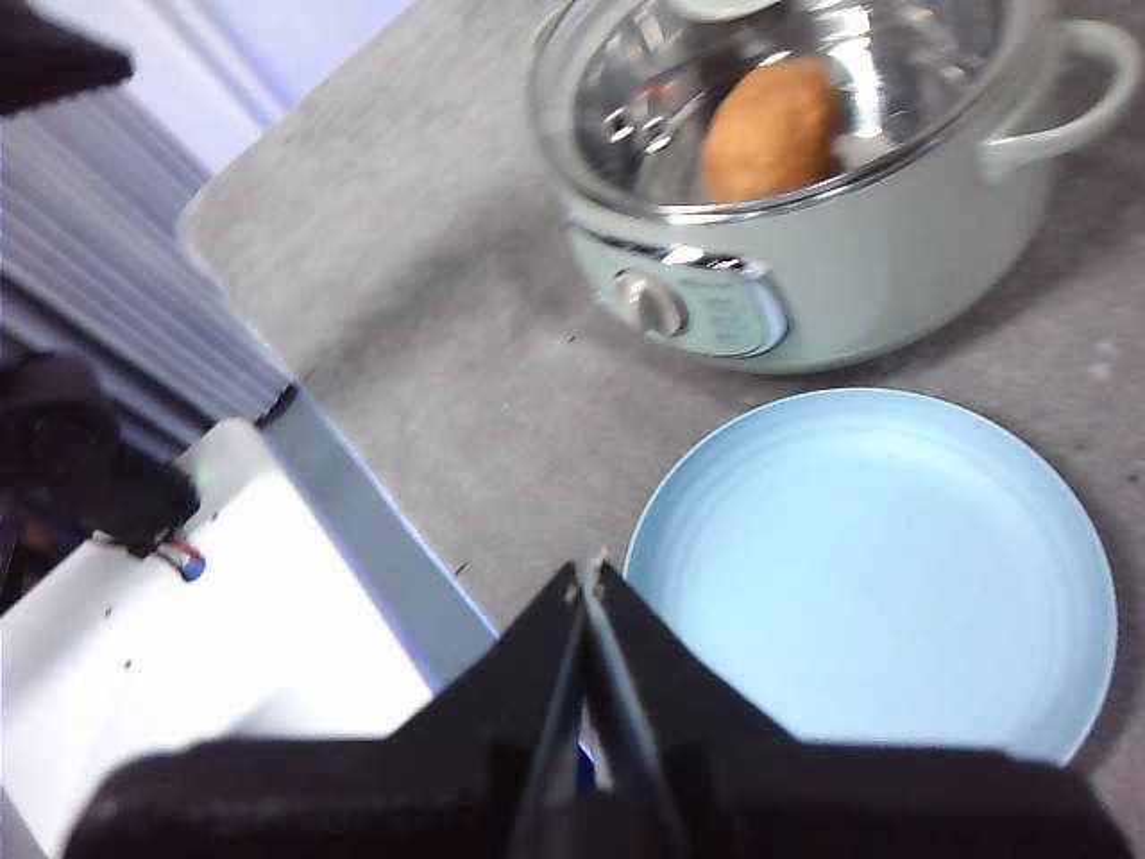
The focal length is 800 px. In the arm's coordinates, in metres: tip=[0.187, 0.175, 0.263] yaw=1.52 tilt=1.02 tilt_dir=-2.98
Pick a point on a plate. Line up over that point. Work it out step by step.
Plate: at (868, 555)
Spot straight below the gripper: (778, 833)
Gap right in the image ~ 0.056 m
Gap up in the image ~ 0.110 m
Image right, in the arm's axes = (cos(yaw), sin(yaw)) = (cos(1.52), sin(1.52)) = (0.051, 0.999)
Image up, in the arm's axes = (-sin(yaw), cos(yaw)) = (-0.999, 0.051)
Move = gap right * image right + gap up * image up = 0.056 * (0.051, 0.999) + 0.110 * (-0.999, 0.051) = (-0.107, 0.062) m
Target = tip + move = (0.187, 0.175) + (-0.107, 0.062) = (0.080, 0.237) m
Distance to move = sqrt((-0.107)**2 + 0.062**2) = 0.124 m
Lined up already (within 0.02 m)? 0.124 >= 0.02, so no
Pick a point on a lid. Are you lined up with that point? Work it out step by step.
Lid: at (634, 79)
Spot straight below the gripper: (778, 833)
Gap right in the image ~ -0.018 m
Gap up in the image ~ 0.358 m
Image right, in the arm's axes = (cos(yaw), sin(yaw)) = (cos(1.52), sin(1.52)) = (0.051, 0.999)
Image up, in the arm's axes = (-sin(yaw), cos(yaw)) = (-0.999, 0.051)
Move = gap right * image right + gap up * image up = -0.018 * (0.051, 0.999) + 0.358 * (-0.999, 0.051) = (-0.359, 0.000) m
Target = tip + move = (0.187, 0.175) + (-0.359, 0.000) = (-0.172, 0.175) m
Distance to move = sqrt((-0.359)**2 + 0.000**2) = 0.359 m
Lined up (within 0.02 m)? 0.359 >= 0.02, so no
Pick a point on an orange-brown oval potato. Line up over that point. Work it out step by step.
Orange-brown oval potato: at (770, 138)
Spot straight below the gripper: (778, 833)
Gap right in the image ~ 0.046 m
Gap up in the image ~ 0.280 m
Image right, in the arm's axes = (cos(yaw), sin(yaw)) = (cos(1.52), sin(1.52)) = (0.051, 0.999)
Image up, in the arm's axes = (-sin(yaw), cos(yaw)) = (-0.999, 0.051)
Move = gap right * image right + gap up * image up = 0.046 * (0.051, 0.999) + 0.280 * (-0.999, 0.051) = (-0.277, 0.060) m
Target = tip + move = (0.187, 0.175) + (-0.277, 0.060) = (-0.090, 0.235) m
Distance to move = sqrt((-0.277)**2 + 0.060**2) = 0.283 m
Lined up already (within 0.02 m)? 0.283 >= 0.02, so no
